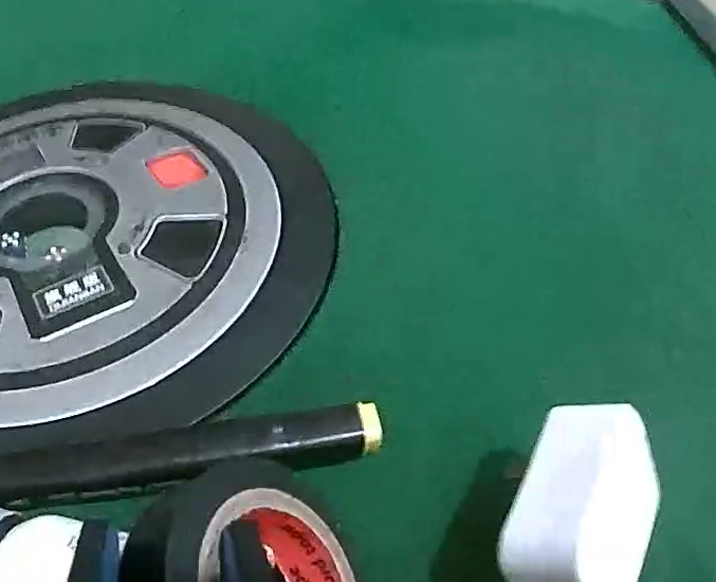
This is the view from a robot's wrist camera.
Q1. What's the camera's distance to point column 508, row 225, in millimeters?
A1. Its depth is about 259 millimeters.

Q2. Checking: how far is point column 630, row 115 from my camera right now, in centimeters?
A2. About 34.1 centimeters from the camera.

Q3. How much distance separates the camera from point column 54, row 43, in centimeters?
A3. Depth: 35.5 centimeters.

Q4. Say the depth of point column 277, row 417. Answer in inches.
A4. It's roughly 6.8 inches from the lens.

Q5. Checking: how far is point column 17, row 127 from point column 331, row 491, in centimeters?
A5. They're about 24.0 centimeters apart.

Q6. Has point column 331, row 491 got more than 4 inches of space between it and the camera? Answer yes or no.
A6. Yes.

